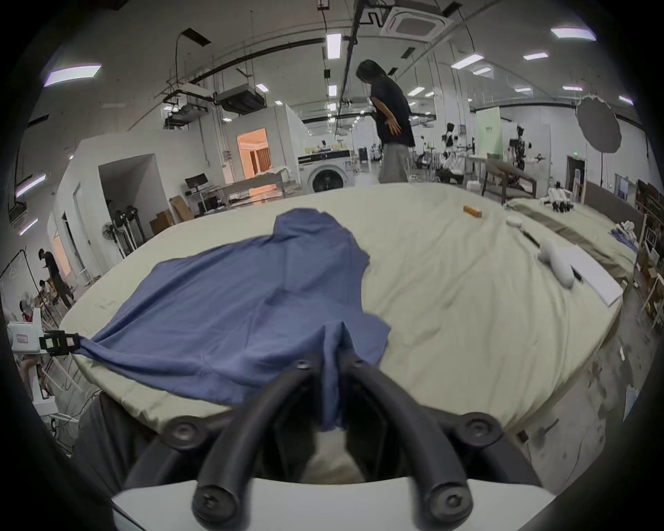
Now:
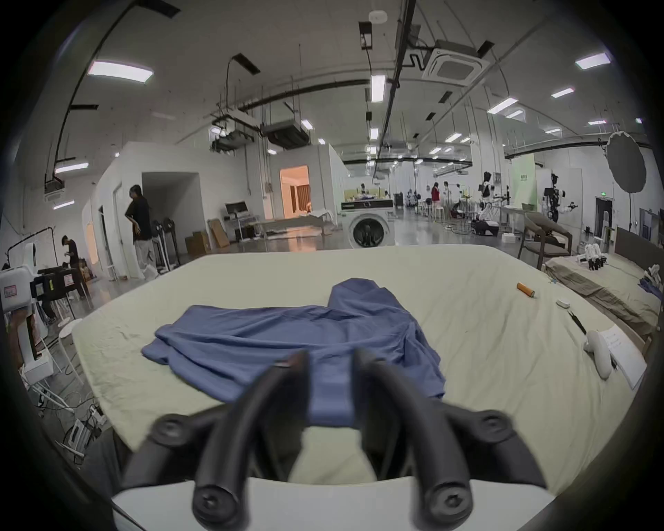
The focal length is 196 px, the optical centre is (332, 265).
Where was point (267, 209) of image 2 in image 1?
[227, 177]
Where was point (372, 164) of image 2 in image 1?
[333, 121]
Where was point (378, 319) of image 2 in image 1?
[317, 237]
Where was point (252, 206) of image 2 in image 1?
[213, 177]
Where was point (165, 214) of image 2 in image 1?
[126, 202]
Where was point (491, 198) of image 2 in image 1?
[454, 148]
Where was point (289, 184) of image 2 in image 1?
[248, 149]
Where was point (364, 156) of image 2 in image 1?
[324, 113]
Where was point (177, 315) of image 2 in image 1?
[145, 274]
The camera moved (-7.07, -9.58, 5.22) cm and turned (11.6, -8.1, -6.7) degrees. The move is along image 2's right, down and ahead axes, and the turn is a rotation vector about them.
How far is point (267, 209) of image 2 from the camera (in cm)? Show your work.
Match in image 1: (227, 177)
Lens distortion: too large to triangulate
Depth ≈ 678.9 cm
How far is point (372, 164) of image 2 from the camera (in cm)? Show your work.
Match in image 1: (333, 121)
Lens distortion: too large to triangulate
Depth ≈ 783.3 cm
